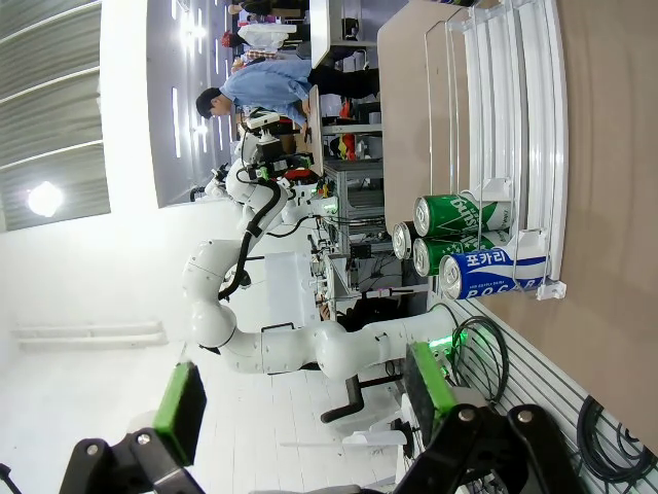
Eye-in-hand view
> Would you say point x=208, y=454 is behind the rack at x=510, y=124, depth-wise, from the camera's view? True or false?
true
> Quick one: point x=177, y=67 or point x=643, y=154, which is farther out from the camera?
point x=177, y=67
> which is nearer, point x=416, y=81 or point x=560, y=358
point x=560, y=358
